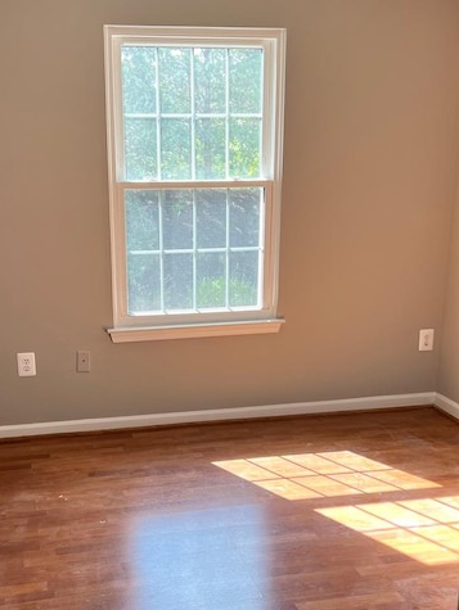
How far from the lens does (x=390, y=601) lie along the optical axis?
263 cm

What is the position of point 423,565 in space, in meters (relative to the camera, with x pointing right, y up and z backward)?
(0.74, -0.99, -2.88)

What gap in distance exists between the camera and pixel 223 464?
3811mm

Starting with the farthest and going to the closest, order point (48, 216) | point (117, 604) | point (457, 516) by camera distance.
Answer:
point (48, 216), point (457, 516), point (117, 604)

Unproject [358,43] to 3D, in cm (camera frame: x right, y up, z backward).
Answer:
(66, 134, -425)

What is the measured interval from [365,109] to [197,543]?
252 centimetres

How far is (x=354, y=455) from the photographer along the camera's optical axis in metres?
3.97

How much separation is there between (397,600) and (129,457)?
1.67 m

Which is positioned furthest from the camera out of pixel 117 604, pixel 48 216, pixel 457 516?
pixel 48 216

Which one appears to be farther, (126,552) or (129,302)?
(129,302)

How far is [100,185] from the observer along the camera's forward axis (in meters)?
4.02

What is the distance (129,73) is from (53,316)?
1271mm

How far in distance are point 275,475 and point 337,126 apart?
1890 millimetres

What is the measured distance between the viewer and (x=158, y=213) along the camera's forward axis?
13.5 feet

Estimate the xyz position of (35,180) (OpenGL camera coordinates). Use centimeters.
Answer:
(-97, 61, -393)

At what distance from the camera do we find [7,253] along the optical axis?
156 inches

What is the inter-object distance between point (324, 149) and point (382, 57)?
552mm

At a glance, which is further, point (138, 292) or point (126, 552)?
point (138, 292)

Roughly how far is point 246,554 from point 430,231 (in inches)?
93.8

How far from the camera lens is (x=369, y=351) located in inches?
181

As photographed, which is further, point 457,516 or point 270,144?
point 270,144

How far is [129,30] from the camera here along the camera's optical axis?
394 cm

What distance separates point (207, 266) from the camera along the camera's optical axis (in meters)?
4.25
